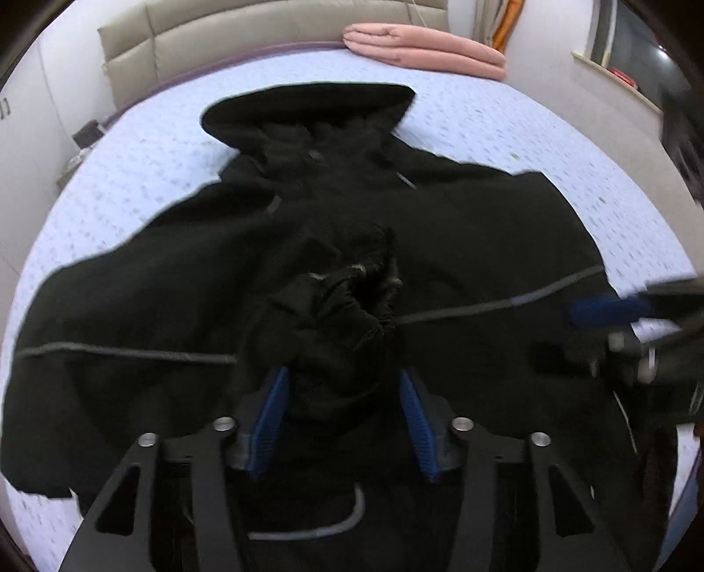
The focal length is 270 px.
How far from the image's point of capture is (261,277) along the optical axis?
0.19 m

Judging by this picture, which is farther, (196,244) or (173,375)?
(196,244)

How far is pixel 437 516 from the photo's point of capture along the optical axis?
114 millimetres

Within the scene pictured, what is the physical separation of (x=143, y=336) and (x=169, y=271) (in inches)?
2.21

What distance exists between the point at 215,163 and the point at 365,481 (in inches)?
16.37

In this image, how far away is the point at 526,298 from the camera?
193 millimetres

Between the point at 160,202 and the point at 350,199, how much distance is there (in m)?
0.26

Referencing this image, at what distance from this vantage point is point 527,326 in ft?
0.60

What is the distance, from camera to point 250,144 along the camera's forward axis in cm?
29.3

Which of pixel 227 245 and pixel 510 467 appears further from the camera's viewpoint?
pixel 227 245

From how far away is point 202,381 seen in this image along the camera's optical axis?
155mm

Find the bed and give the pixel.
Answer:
[131,166]

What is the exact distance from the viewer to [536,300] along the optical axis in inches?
7.57

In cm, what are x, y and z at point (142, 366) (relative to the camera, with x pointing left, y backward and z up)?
(14.8, -15.1, -4.7)

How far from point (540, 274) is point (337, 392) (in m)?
0.21

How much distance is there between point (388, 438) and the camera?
5.30 inches

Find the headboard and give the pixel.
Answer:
(211, 40)

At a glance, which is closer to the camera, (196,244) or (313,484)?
(313,484)

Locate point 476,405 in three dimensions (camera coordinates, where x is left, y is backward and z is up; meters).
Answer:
(-0.084, -0.153, -0.068)
